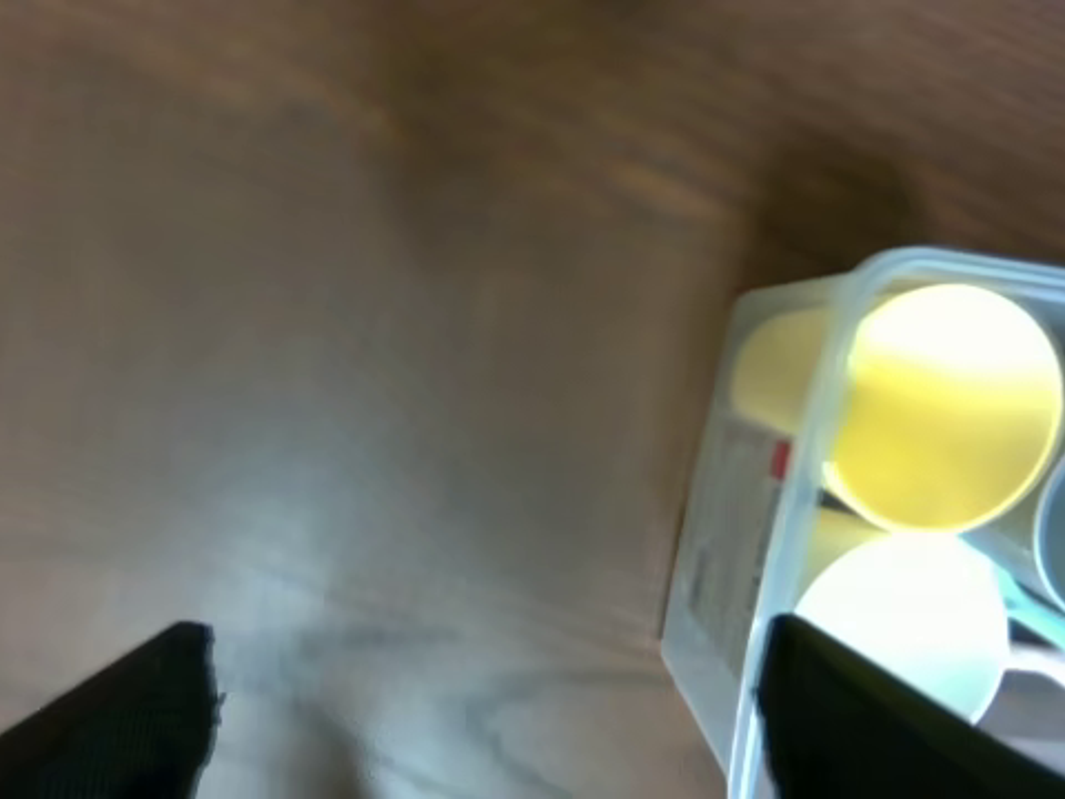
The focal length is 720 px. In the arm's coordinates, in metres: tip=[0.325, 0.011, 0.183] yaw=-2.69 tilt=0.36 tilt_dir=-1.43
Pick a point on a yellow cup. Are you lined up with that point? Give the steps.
Yellow cup: at (957, 398)
Going straight down, the gripper lands at: (412, 428)
Offset right in the image ≈ 0.176 m
Offset up in the image ≈ 0.020 m
Image right, in the arm's axes = (cos(yaw), sin(yaw)) = (cos(-2.69), sin(-2.69)) = (-0.900, -0.436)
Image up, in the arm's axes = (-sin(yaw), cos(yaw)) = (0.436, -0.900)
Move = offset right · image right + offset up · image up = 0.176 · (-0.900, -0.436) + 0.020 · (0.436, -0.900) = (-0.150, -0.095) m
Target = tip + move = (0.325, 0.011) + (-0.150, -0.095) = (0.175, -0.084) m
Distance to move = √((-0.150)² + (-0.095)²) = 0.178 m
Lined up (within 0.02 m)? 0.178 ≥ 0.02, so no
